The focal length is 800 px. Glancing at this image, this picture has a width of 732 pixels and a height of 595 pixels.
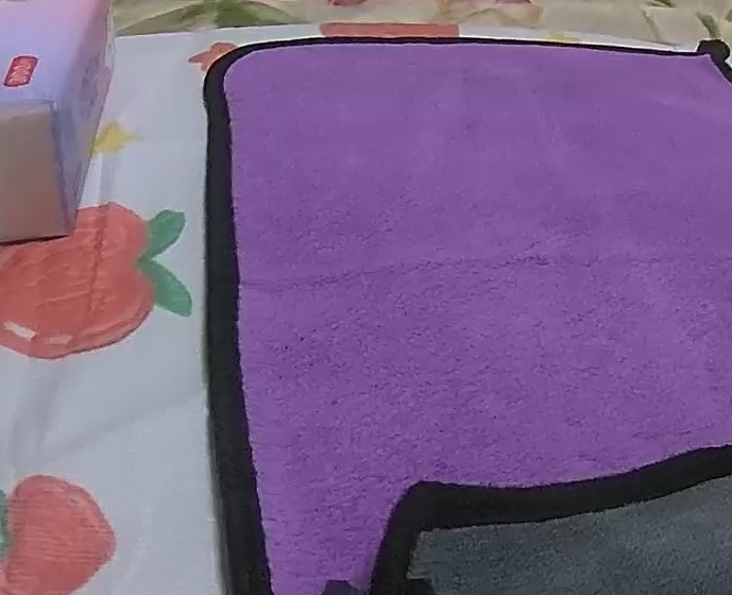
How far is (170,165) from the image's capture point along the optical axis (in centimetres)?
30.9

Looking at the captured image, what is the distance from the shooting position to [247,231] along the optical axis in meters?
0.272

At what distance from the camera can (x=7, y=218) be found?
0.856ft

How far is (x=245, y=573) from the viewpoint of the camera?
0.171 meters

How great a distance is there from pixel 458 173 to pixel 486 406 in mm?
122

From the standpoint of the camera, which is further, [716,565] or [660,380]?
[660,380]

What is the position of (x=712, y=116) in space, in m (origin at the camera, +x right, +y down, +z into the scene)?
(0.178, -0.099, 0.378)

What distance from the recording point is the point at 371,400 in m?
0.216

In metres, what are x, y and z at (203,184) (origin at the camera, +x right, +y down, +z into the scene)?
(-0.062, -0.044, 0.299)

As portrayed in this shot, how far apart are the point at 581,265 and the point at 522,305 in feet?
0.114

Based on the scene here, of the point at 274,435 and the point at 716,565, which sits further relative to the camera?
the point at 274,435

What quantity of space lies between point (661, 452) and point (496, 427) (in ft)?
0.157

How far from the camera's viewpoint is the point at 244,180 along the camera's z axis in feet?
0.970

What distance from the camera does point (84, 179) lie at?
0.985 feet

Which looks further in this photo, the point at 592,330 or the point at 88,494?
the point at 592,330

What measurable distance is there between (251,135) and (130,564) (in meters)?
0.196

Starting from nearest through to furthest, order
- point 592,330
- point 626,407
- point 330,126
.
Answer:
point 626,407, point 592,330, point 330,126

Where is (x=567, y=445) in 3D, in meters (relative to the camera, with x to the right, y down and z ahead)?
(0.055, 0.040, 0.208)

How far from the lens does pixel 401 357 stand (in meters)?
0.229

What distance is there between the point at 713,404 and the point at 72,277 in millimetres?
211

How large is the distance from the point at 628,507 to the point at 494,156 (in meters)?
0.180

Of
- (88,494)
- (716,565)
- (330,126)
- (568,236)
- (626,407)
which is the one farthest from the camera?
(330,126)

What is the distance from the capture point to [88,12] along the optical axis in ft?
0.992
